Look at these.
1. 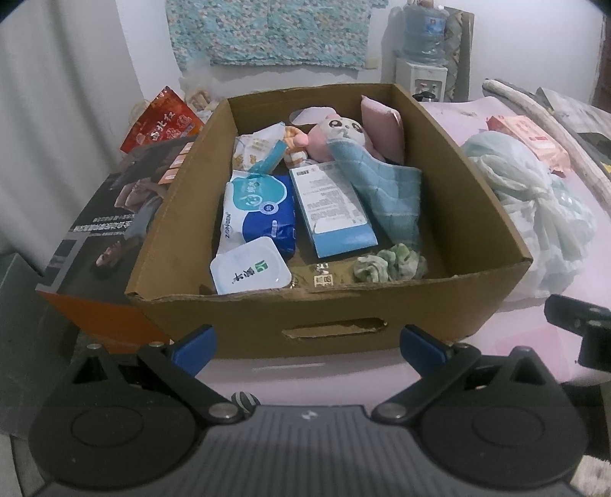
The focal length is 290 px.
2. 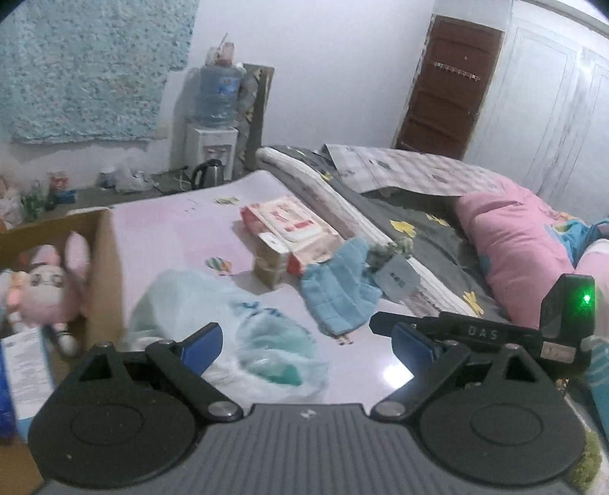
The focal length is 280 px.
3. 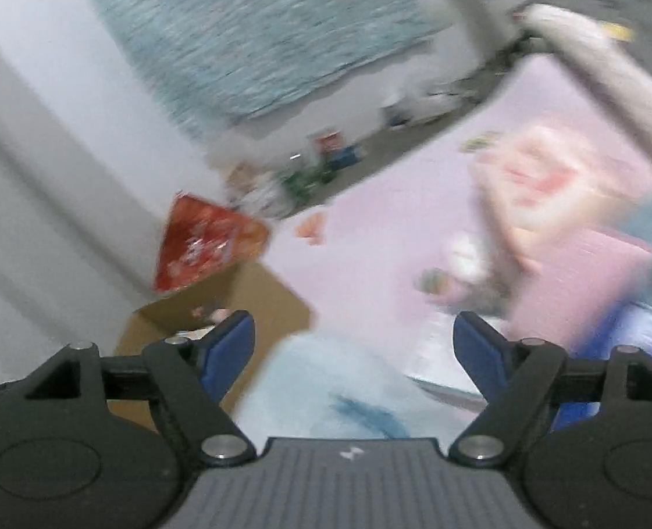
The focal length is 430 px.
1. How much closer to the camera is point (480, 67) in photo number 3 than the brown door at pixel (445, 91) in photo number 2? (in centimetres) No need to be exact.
49 cm
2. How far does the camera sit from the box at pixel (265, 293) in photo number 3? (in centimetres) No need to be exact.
about 52 cm
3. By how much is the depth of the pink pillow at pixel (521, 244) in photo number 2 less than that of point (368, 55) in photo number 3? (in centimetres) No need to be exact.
118 cm
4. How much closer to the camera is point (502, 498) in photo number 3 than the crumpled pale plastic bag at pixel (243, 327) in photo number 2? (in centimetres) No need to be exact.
21 cm
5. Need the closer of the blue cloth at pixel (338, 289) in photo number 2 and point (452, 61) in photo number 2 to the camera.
the blue cloth at pixel (338, 289) in photo number 2
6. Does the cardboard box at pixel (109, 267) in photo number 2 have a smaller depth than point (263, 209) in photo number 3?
yes
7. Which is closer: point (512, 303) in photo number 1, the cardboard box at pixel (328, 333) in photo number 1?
the cardboard box at pixel (328, 333) in photo number 1
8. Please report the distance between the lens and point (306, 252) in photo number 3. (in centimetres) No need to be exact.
about 75 cm
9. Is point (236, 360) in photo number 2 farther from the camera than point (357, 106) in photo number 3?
no
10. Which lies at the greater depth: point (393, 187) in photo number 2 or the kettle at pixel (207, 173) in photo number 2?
the kettle at pixel (207, 173) in photo number 2
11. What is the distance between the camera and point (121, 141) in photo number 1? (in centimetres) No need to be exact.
about 117 cm
